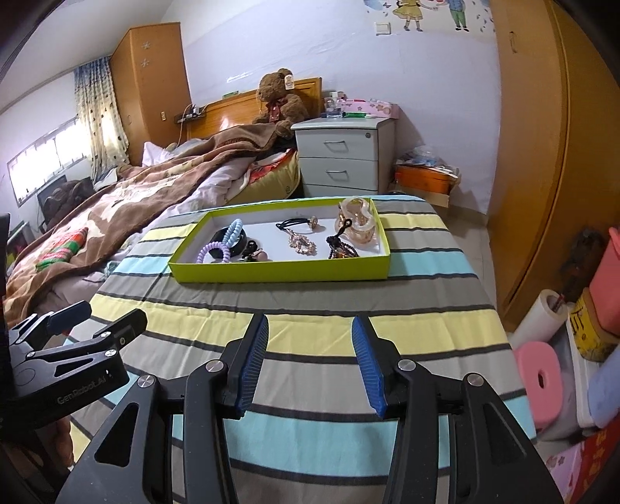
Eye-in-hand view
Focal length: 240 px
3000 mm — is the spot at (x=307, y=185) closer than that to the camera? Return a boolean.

true

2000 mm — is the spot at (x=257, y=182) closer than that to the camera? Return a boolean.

true

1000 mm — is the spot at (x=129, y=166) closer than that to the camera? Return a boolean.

false

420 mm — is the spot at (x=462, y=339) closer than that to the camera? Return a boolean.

true

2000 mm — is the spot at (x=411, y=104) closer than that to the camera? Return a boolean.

true

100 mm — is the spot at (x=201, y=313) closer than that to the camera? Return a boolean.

false

